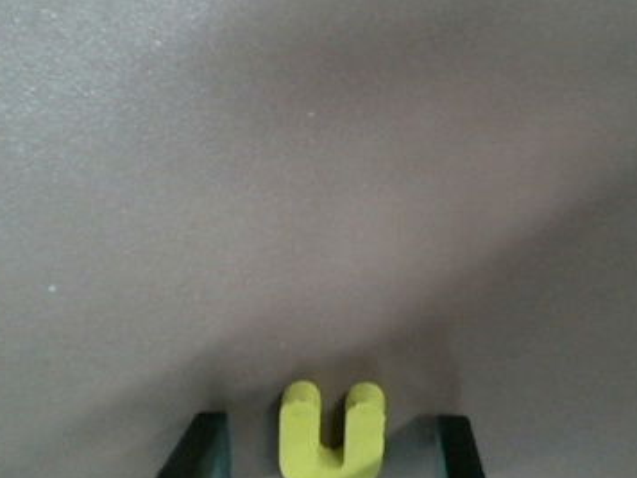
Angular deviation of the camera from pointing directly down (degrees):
17
